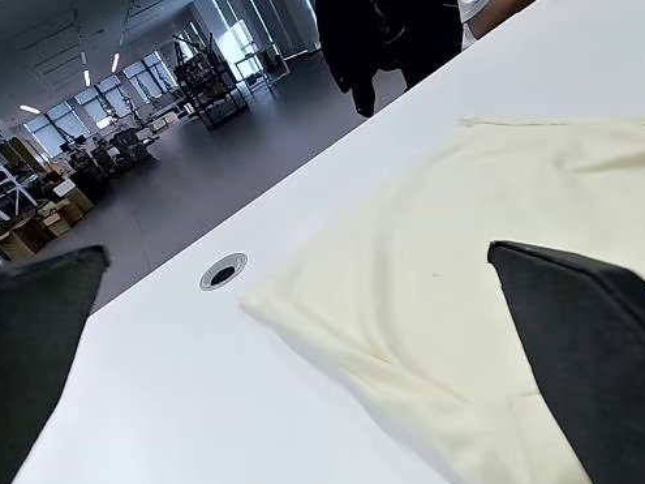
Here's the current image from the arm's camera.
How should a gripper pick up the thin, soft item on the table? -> pinch an edge and lift gently
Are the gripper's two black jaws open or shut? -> open
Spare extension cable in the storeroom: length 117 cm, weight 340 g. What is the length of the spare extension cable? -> The spare extension cable is 117 cm long.
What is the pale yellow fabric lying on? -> a white table
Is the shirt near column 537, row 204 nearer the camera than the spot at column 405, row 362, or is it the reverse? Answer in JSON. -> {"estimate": "spot at column 405, row 362"}
